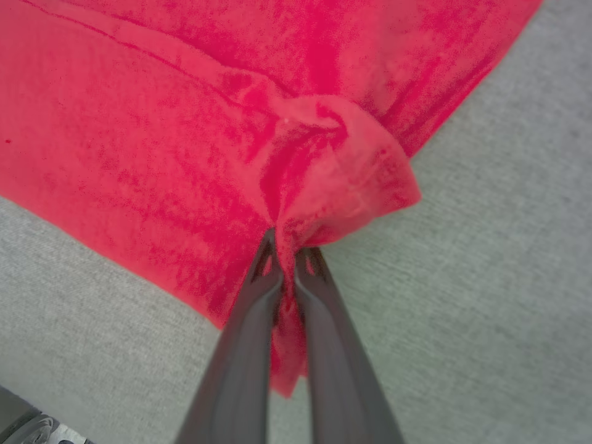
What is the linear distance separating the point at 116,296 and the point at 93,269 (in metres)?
0.014

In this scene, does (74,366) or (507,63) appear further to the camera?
(74,366)

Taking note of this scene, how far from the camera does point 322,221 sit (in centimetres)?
9.3

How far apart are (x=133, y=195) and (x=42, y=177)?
0.039 meters

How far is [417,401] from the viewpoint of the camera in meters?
0.117

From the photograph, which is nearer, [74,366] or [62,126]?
[62,126]

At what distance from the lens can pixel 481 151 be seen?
10.1 cm

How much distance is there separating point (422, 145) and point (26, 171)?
0.149 meters

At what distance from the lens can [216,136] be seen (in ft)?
0.342

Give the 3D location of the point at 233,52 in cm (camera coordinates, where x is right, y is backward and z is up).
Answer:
(-2.2, -10.1, 5.8)

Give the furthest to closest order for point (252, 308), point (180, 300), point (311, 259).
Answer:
point (180, 300)
point (311, 259)
point (252, 308)

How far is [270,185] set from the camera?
0.331ft

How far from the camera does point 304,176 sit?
0.093m

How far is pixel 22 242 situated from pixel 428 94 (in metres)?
0.168

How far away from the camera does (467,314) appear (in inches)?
4.32

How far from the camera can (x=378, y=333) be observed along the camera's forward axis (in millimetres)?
113

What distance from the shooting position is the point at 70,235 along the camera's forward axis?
0.115 meters

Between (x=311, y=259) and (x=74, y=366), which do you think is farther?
(x=74, y=366)

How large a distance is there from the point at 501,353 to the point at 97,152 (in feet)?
0.551

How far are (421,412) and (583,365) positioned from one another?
0.062 meters

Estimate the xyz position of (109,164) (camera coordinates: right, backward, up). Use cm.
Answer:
(-7.0, -10.8, 2.2)

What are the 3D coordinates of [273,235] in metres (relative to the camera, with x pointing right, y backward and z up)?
(-0.007, -0.097, -0.004)

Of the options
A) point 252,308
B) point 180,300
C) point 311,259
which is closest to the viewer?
point 252,308
